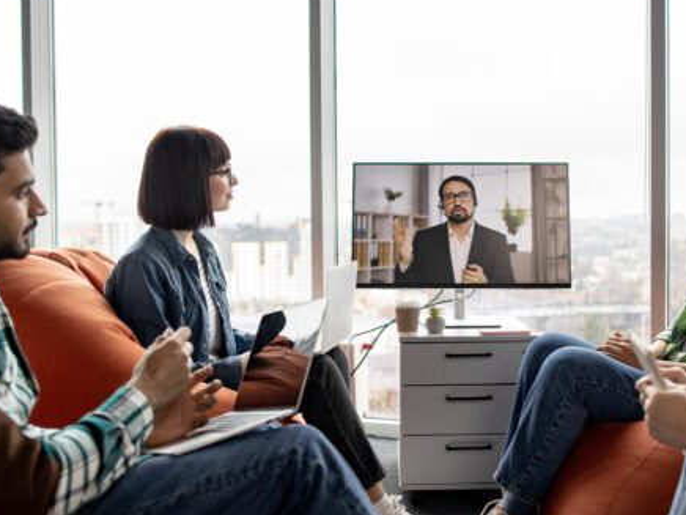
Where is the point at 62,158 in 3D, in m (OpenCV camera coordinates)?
(-1.25, -0.45, 3.78)

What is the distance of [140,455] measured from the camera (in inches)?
55.2

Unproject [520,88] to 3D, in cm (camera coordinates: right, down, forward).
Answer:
(72, -68, 321)

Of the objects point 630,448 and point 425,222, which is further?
point 425,222

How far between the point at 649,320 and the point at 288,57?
72.7 inches

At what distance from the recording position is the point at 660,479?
179cm

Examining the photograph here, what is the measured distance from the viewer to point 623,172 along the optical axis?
3.10 metres

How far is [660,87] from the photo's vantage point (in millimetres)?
2977

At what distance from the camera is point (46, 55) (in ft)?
12.2

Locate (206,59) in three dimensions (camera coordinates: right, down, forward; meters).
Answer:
(-0.58, -0.85, 3.54)

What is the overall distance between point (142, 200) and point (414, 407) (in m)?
1.06

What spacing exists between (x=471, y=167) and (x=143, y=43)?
5.32ft

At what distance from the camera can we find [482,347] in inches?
103

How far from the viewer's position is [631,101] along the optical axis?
307cm

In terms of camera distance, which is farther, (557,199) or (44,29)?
(44,29)

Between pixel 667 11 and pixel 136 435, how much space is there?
259 centimetres

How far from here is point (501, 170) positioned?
2.85 metres

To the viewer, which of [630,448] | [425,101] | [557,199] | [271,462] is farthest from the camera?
[425,101]

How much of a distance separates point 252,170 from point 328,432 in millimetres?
1585

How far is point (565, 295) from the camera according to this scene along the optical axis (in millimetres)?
3216

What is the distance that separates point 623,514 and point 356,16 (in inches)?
92.1

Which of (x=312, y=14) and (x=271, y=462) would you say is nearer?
(x=271, y=462)

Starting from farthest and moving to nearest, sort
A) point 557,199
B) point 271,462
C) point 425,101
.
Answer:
point 425,101 → point 557,199 → point 271,462
